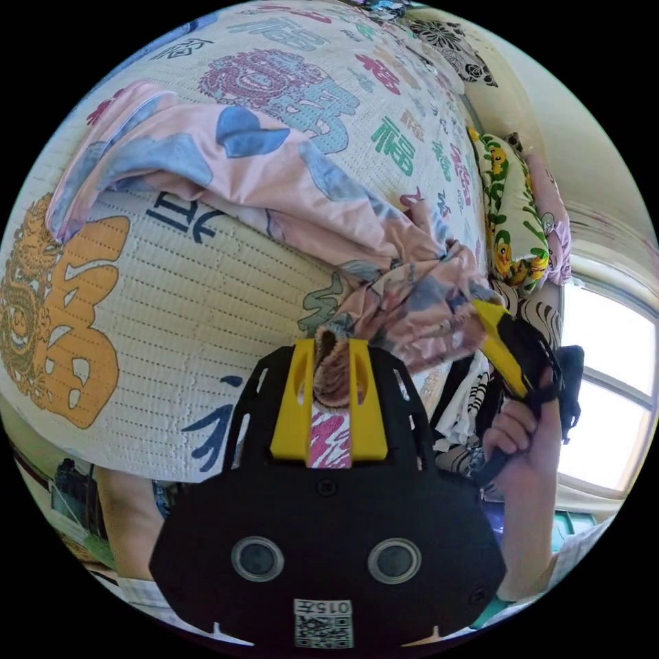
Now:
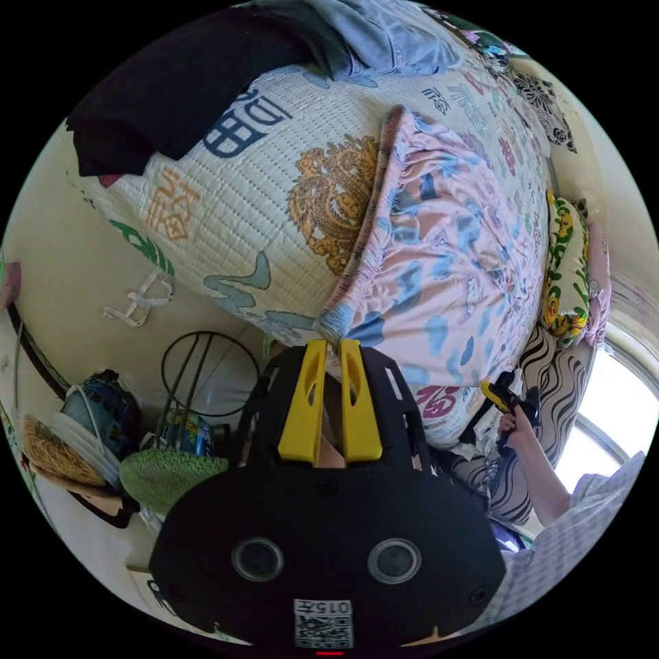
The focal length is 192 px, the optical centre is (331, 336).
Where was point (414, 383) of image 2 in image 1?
hidden
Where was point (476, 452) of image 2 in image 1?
[450, 443]
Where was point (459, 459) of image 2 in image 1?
[435, 452]
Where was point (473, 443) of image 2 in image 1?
[443, 437]
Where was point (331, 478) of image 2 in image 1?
on the gripper
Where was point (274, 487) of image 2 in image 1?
on the gripper
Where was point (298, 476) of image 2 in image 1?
on the gripper
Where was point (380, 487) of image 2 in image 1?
on the gripper
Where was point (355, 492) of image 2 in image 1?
on the gripper
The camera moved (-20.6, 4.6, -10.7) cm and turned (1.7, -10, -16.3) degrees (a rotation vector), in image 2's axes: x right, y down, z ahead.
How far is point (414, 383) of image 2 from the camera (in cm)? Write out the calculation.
Match in image 1: hidden, so can't triangulate
Estimated depth ≈ 25.5 cm
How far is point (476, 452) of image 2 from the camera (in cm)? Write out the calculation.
Match in image 1: (450, 443)
Lens distortion: too large to triangulate
Estimated depth ≈ 58.9 cm
